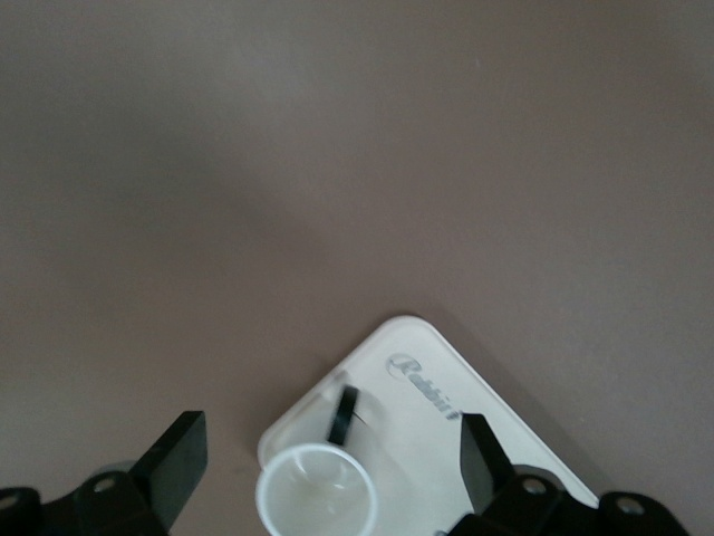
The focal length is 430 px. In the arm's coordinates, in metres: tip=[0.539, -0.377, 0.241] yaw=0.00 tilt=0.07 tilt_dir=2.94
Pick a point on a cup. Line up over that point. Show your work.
Cup: pixel (316, 493)
Where the gripper would land: (368, 319)
Gap right in the image ≈ -0.050 m
Gap up in the image ≈ -0.161 m
Image right, in the arm's axes = (cos(yaw), sin(yaw)) = (cos(0.00), sin(0.00)) = (1.000, 0.000)
Image up, in the arm's axes = (-sin(yaw), cos(yaw)) = (0.000, 1.000)
Move = gap right * image right + gap up * image up = -0.050 * (1.000, 0.000) + (-0.161) * (0.000, 1.000) = (-0.050, -0.161) m
New position = tip + move = (0.539, -0.377) + (-0.050, -0.161) = (0.489, -0.538) m
Distance to move = sqrt((-0.050)^2 + (-0.161)^2) = 0.169 m
Already lined up (within 0.02 m)? 0.169 >= 0.02, so no
